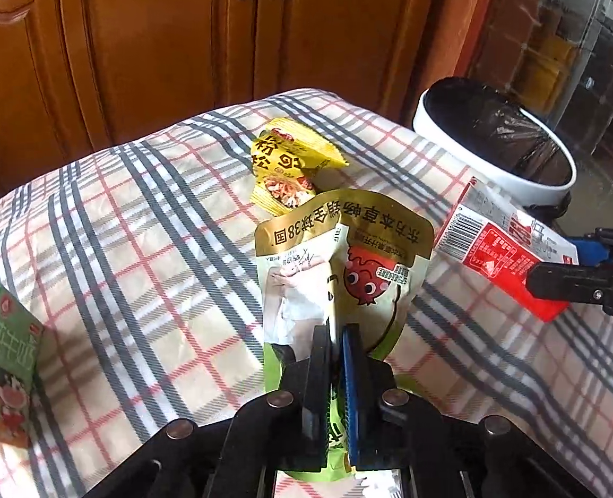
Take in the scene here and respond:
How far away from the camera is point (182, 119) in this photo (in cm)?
75.8

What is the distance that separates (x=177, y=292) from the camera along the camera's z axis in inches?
7.19

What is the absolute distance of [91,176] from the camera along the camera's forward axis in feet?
0.783

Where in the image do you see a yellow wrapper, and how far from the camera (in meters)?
(289, 169), 0.207 meters

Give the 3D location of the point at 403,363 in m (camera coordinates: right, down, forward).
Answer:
(0.051, 0.062, 0.164)

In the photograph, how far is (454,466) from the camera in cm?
5.0

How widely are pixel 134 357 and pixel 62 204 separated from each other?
15.6 cm

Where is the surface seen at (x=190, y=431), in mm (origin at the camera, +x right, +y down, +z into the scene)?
(-29, 43, 67)

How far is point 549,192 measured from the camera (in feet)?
0.819

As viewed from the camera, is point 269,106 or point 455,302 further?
point 269,106

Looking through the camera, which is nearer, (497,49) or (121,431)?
(121,431)

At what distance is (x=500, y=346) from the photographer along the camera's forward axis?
167mm

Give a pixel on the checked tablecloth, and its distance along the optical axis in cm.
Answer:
(119,233), 20.4 cm

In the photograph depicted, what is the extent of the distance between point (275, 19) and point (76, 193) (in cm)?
63.2

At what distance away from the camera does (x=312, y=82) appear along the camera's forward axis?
784mm

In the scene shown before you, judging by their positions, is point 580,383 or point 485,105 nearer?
point 580,383

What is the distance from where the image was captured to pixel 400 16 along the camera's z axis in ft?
2.201

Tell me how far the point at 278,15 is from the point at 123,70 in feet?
1.246

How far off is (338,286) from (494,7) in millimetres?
822
